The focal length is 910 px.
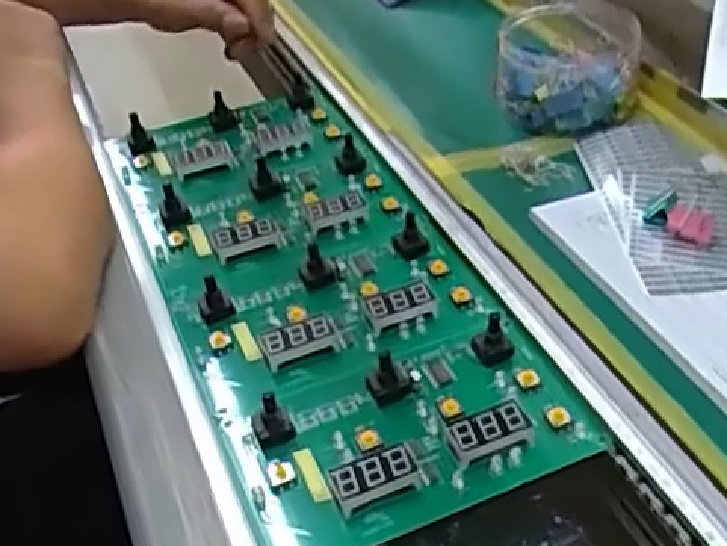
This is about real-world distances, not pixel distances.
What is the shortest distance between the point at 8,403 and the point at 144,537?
36.4 cm

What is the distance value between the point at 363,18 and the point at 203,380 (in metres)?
0.534

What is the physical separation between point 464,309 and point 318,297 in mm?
82

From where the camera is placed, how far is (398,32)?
0.876 m

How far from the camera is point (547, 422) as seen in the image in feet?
1.390

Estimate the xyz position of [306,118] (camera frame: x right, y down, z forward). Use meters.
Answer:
(-0.040, -0.109, 0.648)

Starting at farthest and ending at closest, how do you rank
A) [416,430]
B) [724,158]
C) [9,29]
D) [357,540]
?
[9,29] → [724,158] → [416,430] → [357,540]

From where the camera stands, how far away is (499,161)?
1.907 ft

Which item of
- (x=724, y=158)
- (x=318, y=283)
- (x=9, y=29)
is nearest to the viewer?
(x=318, y=283)

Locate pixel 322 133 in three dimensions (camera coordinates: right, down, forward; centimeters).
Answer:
(-2.8, -9.7, 63.9)

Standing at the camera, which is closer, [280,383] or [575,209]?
[280,383]

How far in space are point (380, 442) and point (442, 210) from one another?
185 mm

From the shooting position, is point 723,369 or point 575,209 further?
point 575,209

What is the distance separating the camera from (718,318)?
454 millimetres

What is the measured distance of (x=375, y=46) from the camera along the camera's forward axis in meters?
0.956

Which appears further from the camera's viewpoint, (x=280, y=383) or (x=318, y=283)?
(x=318, y=283)

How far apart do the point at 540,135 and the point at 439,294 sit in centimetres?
17.9

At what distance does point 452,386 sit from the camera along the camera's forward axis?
0.452 metres

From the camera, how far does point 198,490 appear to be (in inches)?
16.00

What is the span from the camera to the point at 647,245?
0.500 metres

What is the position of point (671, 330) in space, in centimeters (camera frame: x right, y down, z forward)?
(15.5, 2.9, 44.7)

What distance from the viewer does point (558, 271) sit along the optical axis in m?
0.494

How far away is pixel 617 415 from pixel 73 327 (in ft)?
0.906
